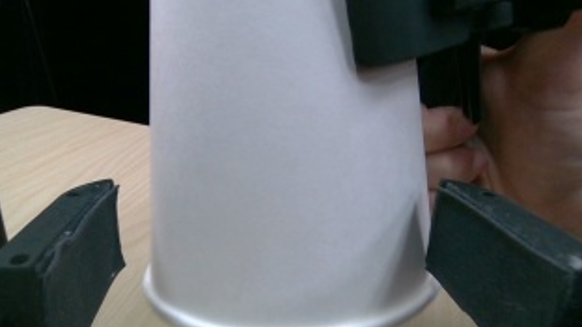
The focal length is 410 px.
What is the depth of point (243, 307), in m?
0.095
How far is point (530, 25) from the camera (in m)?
0.110
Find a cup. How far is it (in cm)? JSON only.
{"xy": [286, 156], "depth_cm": 8.7}
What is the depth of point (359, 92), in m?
0.087
